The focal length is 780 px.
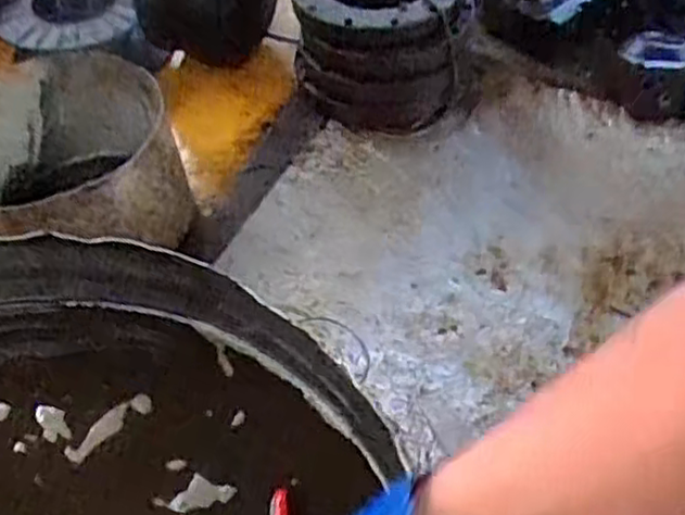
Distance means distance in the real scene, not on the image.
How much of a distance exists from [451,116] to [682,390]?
1.006m

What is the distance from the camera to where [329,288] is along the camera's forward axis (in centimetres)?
104.1

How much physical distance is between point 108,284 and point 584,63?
1019mm

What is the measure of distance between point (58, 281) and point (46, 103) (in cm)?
58.3

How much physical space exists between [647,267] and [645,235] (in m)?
0.065

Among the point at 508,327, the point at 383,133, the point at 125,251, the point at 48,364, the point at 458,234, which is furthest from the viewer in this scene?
the point at 383,133

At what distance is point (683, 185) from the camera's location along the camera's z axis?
1.153 m

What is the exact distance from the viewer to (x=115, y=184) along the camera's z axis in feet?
3.090

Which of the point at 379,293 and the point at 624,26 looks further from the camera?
the point at 624,26

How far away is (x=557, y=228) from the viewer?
3.752 ft

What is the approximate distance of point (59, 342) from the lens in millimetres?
665

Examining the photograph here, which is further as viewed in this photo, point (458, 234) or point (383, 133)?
point (383, 133)

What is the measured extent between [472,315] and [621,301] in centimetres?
21.5

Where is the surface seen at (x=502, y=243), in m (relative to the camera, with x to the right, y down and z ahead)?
(0.230, -0.020, 1.111)

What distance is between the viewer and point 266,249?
3.428ft

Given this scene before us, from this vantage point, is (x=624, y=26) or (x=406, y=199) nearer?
(x=406, y=199)

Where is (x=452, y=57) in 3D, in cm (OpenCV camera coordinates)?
(16.9, -30.7, 120.4)

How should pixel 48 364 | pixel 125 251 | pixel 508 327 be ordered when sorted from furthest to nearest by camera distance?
pixel 508 327
pixel 48 364
pixel 125 251

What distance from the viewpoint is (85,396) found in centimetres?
70.7

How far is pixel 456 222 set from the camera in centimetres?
110.9

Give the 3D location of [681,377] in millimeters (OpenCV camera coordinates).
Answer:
(130, 46, 286)

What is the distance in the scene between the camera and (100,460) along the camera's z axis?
55.0cm

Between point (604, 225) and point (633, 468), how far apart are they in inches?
36.76
